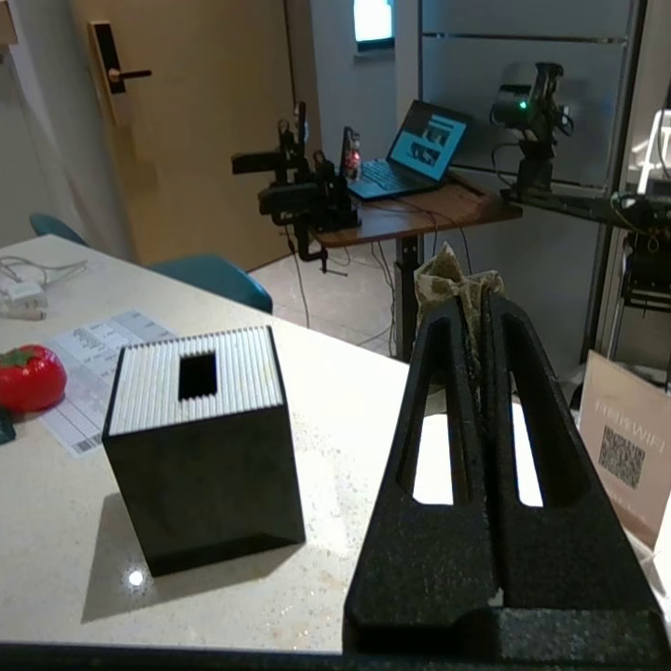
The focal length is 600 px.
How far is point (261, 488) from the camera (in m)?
0.496
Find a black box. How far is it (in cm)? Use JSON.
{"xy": [197, 422], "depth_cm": 45.0}
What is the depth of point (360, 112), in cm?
346.9
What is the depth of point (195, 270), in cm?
164.2
